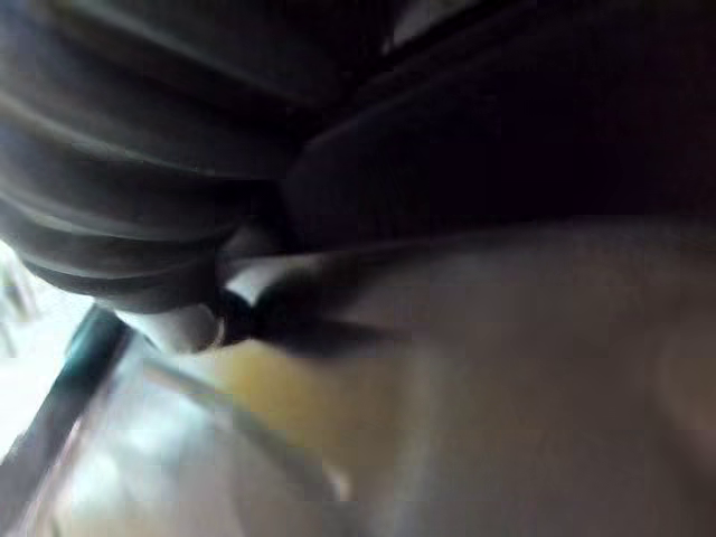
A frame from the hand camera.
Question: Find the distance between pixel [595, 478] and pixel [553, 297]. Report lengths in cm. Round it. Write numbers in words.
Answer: four centimetres

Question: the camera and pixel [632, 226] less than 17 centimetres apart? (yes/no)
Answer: yes

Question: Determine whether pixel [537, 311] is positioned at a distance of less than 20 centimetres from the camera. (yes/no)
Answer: yes

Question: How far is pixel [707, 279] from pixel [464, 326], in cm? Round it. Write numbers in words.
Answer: five centimetres

